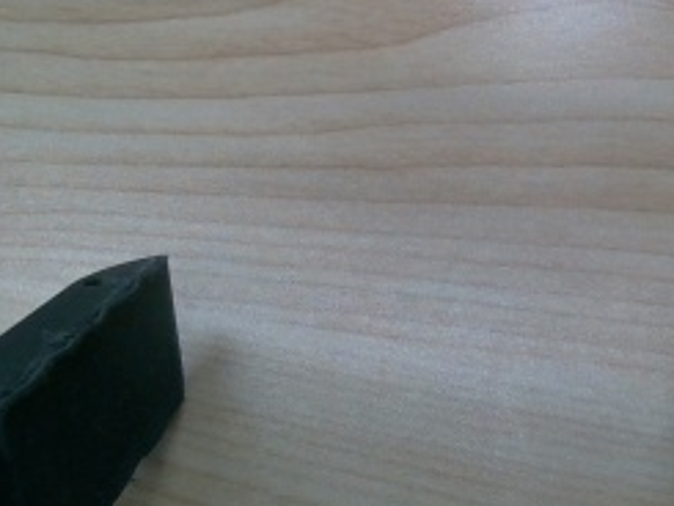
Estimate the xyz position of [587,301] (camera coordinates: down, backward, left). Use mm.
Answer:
(8, -99, -43)

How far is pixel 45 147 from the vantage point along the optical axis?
127 millimetres

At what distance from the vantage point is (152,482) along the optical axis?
0.10 m

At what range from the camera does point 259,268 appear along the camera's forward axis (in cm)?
10.9

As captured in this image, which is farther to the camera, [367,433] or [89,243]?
[89,243]

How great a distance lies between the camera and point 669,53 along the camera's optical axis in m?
0.12

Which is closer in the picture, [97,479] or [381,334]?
[97,479]

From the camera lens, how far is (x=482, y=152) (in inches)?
4.48

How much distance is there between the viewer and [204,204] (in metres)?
0.12

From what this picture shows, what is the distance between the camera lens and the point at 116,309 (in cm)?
7.4

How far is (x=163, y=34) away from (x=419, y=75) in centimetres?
5.8

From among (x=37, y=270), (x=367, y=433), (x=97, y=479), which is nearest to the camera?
(x=97, y=479)

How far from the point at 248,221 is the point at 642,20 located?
0.313 ft

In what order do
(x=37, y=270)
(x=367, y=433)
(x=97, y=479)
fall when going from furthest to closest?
(x=37, y=270) > (x=367, y=433) > (x=97, y=479)

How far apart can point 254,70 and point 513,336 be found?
0.08 metres

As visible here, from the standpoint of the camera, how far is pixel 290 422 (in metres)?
0.10

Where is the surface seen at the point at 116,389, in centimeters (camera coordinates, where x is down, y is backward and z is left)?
(1.6, -7.4, 2.5)

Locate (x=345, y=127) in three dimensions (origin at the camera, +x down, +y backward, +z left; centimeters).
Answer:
(-2.5, -12.0, -0.2)

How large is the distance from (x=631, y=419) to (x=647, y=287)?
0.076 feet

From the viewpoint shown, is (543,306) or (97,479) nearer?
(97,479)

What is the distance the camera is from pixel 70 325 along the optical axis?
0.07 meters

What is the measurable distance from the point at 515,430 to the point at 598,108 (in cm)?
6.7

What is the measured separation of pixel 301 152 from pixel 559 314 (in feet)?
0.19
